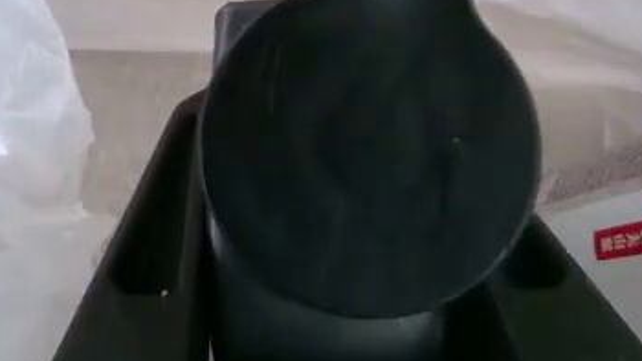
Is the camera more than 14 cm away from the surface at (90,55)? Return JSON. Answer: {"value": true}
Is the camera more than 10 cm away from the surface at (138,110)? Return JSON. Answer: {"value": true}
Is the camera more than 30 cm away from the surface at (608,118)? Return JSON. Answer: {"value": false}
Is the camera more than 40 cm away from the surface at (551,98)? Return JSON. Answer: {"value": false}
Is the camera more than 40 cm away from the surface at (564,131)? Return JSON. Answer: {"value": false}
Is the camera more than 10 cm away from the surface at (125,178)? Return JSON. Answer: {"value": true}
